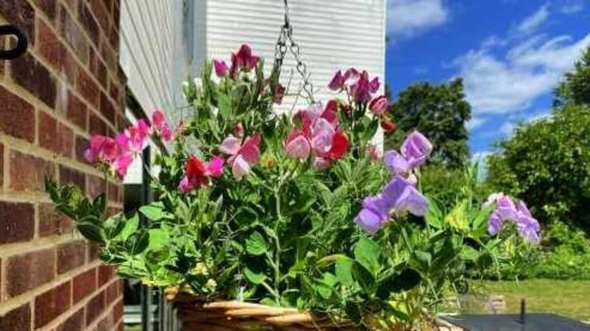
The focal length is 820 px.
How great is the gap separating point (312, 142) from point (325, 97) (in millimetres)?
13271

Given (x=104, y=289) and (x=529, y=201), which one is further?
(x=529, y=201)

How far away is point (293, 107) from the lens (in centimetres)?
186

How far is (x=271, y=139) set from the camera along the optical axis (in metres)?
1.55

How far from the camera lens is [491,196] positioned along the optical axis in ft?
4.72

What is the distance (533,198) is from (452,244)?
21021 mm

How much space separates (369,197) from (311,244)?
0.21 meters

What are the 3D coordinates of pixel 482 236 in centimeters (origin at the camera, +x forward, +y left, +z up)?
(130, -30, -11)

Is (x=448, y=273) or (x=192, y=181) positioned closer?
(x=448, y=273)

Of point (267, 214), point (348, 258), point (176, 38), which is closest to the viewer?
point (348, 258)

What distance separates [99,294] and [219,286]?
1.32 m

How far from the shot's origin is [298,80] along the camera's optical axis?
1408cm

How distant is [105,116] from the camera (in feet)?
9.23

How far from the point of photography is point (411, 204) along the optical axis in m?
1.14

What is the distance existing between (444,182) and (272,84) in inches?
59.2

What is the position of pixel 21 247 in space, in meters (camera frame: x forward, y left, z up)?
(1.49, 0.49, -0.15)

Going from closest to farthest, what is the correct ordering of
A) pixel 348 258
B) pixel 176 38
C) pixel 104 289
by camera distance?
pixel 348 258 → pixel 104 289 → pixel 176 38

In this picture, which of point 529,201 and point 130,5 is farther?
point 529,201

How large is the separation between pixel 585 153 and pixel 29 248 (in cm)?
2065

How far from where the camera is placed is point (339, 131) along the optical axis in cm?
151

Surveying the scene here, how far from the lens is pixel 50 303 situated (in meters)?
1.74

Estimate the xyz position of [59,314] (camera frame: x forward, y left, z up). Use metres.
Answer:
(1.85, 0.53, -0.34)

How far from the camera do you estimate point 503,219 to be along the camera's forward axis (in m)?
1.40
